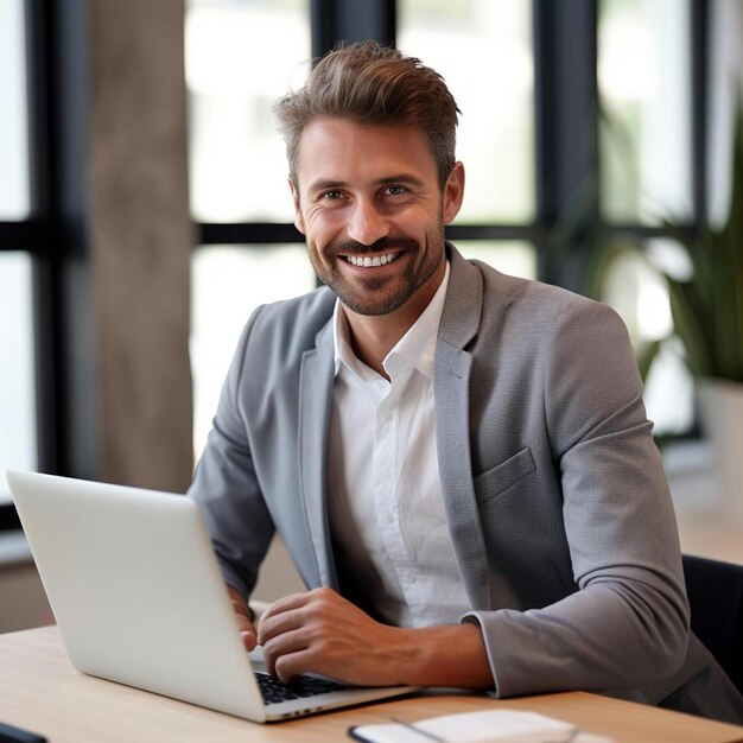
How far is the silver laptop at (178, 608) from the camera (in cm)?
199.6
